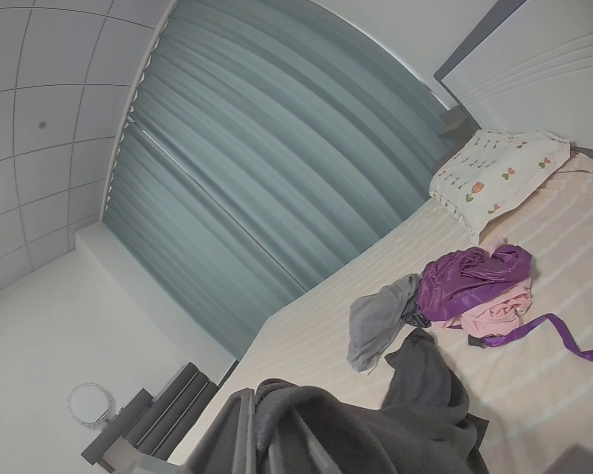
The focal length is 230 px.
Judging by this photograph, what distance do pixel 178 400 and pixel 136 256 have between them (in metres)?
1.975

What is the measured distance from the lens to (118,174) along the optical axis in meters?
2.221

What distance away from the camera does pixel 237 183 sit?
73.26 inches

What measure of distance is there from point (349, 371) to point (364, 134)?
1415 mm

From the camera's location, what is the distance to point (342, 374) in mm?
618

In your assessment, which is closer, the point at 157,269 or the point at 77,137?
the point at 77,137

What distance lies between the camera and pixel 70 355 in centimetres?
159.9

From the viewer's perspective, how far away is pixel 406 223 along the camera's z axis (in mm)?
1238

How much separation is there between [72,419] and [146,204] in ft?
8.553

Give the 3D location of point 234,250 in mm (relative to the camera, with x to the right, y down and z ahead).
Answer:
(-577, 123, 2103)

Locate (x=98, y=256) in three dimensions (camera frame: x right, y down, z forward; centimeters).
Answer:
(-253.9, 17.0, 229.2)

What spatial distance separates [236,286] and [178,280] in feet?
2.806

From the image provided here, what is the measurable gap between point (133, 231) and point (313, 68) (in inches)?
104.68

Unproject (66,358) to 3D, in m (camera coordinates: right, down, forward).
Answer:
(-2.580, 1.306, 1.543)

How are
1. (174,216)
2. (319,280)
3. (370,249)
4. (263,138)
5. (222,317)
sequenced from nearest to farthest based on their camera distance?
(370,249)
(263,138)
(319,280)
(174,216)
(222,317)

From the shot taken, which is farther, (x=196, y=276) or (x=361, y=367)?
(x=196, y=276)

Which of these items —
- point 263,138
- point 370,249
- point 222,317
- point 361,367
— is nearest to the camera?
point 361,367

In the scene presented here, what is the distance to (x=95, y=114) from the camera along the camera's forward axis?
156.4 cm

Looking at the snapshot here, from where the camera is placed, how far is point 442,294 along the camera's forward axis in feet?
1.585

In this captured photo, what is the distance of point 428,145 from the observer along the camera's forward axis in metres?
1.406

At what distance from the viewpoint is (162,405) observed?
1800mm

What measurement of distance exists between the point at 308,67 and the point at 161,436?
11.574 feet

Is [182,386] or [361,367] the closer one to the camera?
[361,367]
